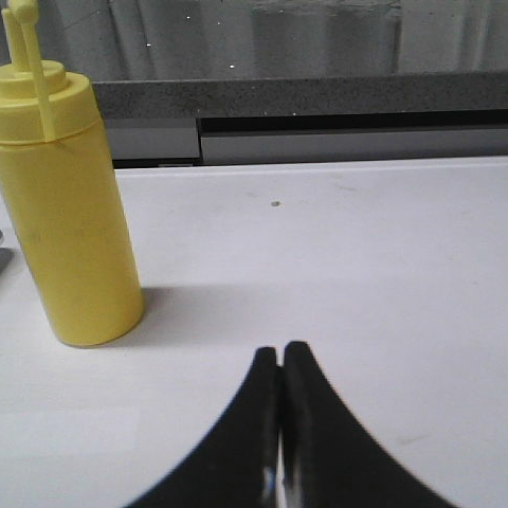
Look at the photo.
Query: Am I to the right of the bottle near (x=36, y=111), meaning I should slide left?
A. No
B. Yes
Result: B. Yes
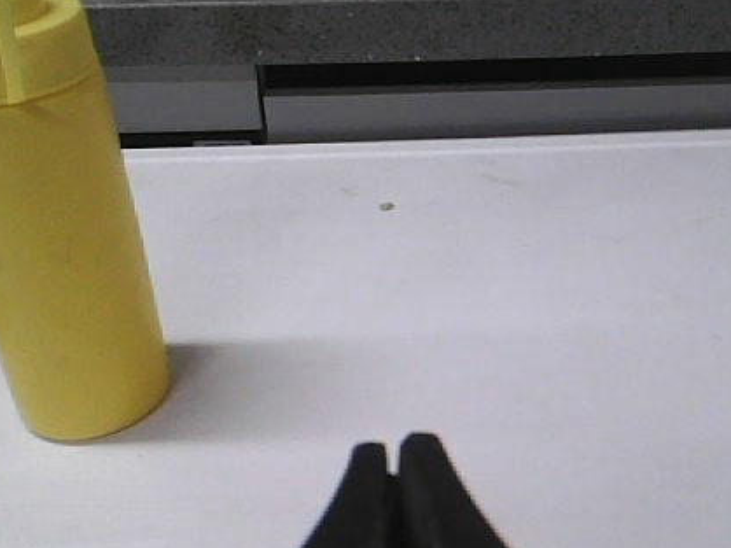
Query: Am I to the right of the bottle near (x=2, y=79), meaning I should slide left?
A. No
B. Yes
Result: B. Yes
